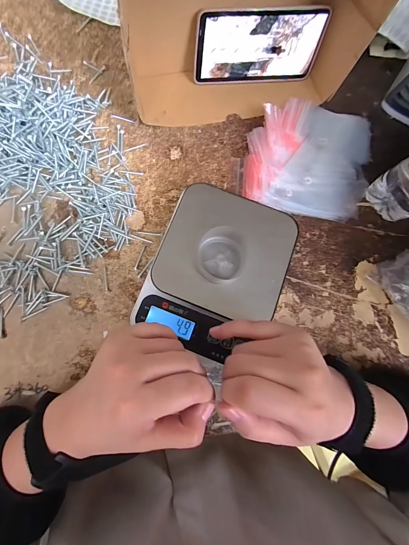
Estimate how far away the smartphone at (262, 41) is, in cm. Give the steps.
Edge pixels: (195, 43), (323, 38)
True span across the view ~ 16.8 cm
Span in pixels = sqrt((323 - 195)**2 + (43 - 38)**2) = 128 px
Focal length ~ 260 px
Depth = focal length * true span / span in pixels = 260 * 16.8 / 128 = 34.1 cm
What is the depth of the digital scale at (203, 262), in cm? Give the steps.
Edge pixels: (249, 199), (187, 350)
True span across the view ~ 18.7 cm
Span in pixels = sqrt((249 - 187)**2 + (350 - 199)**2) = 163 px
Depth = focal length * true span / span in pixels = 260 * 18.7 / 163 = 29.8 cm
